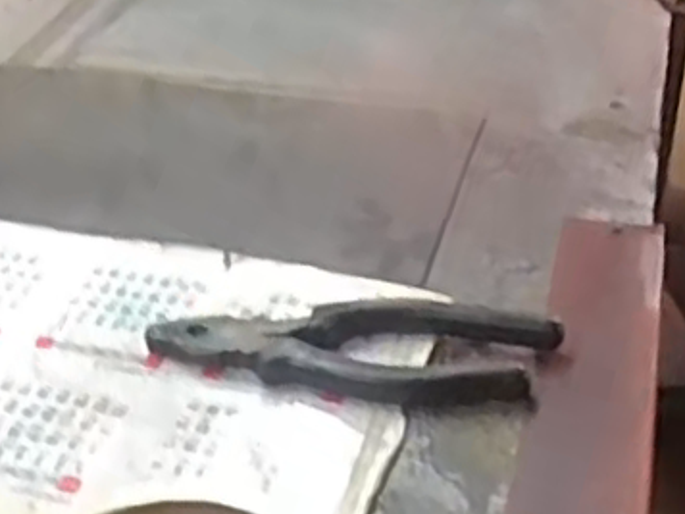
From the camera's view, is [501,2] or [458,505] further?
[501,2]

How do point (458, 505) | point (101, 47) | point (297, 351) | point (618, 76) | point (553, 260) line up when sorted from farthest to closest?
point (101, 47), point (618, 76), point (553, 260), point (297, 351), point (458, 505)

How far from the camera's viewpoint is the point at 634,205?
0.560 m

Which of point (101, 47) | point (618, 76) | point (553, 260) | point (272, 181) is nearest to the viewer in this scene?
point (553, 260)

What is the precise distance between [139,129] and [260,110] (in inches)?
2.86

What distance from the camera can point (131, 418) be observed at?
460 mm

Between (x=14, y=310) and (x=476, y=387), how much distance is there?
21.8 cm

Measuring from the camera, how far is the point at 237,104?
66.9 centimetres

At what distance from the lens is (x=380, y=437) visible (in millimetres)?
447

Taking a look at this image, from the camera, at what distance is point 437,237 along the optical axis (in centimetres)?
53.7

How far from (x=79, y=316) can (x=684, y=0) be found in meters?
0.494

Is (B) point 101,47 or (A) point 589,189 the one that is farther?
(B) point 101,47

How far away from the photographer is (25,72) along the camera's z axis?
71.6cm

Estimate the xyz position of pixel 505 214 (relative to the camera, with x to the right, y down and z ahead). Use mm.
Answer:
(80, -21, 551)

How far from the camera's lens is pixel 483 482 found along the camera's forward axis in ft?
1.387

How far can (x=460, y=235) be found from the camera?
0.539 m

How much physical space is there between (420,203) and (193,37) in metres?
0.258

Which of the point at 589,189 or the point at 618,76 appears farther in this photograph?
the point at 618,76

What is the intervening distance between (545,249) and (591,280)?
0.029 meters

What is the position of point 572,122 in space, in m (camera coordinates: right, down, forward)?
(0.129, -0.076, 0.627)

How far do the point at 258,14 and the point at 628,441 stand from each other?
0.448 m

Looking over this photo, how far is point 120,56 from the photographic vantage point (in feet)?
2.371

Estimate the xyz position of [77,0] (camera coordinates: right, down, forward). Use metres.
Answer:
(-0.191, -0.185, 0.792)
